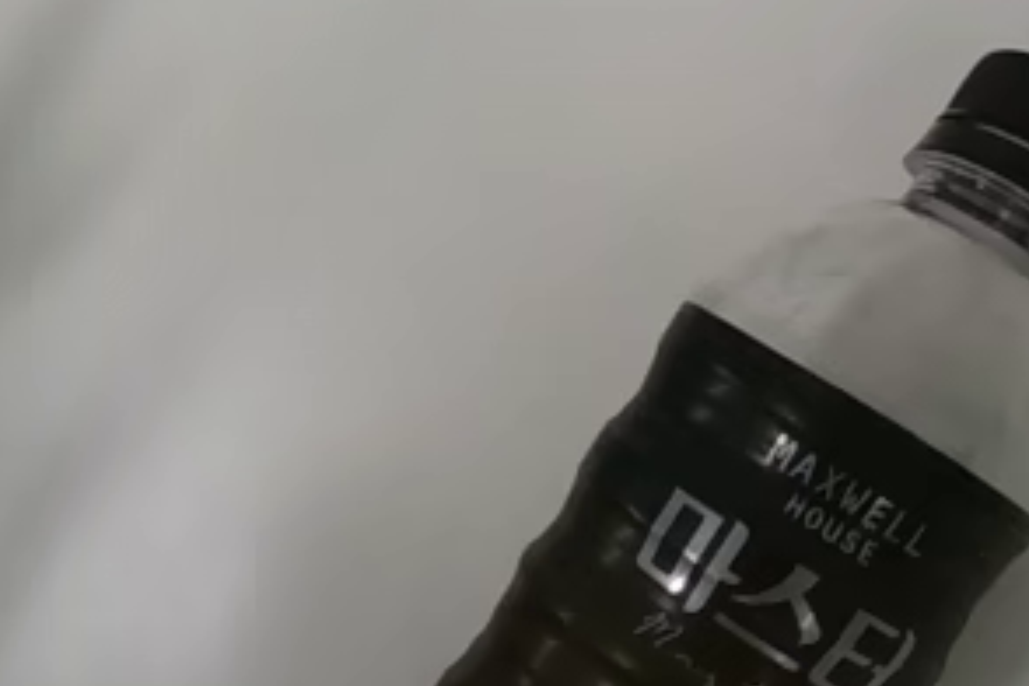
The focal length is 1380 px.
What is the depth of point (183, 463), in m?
0.396
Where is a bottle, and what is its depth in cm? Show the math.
Location: (806, 502)
Edges: (595, 445), (939, 674)
Apparent size = sqrt((939 - 595)^2 + (674 - 445)^2) = 413 px
Physical size ≈ 6.5 cm
Depth = focal length * physical size / apparent size = 1380 * 6.5 / 413 = 21.7 cm
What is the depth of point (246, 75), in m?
0.433
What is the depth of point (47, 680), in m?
0.406
